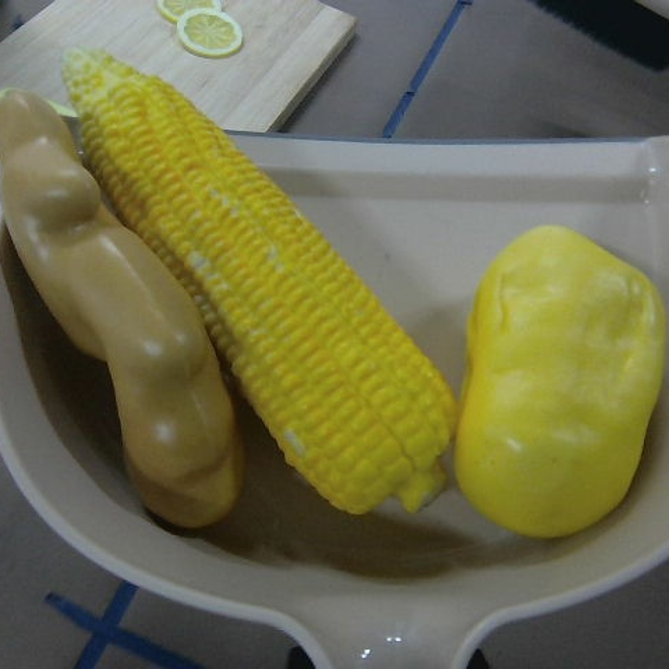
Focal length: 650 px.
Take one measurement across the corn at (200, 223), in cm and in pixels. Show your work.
Physical size ≈ 17.8 cm
Endpoints: (66, 64), (431, 498)
Size in the image = √((431 - 66)² + (498 - 64)²) = 567 px
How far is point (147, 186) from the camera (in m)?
0.191
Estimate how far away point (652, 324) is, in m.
0.182
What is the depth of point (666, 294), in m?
0.216
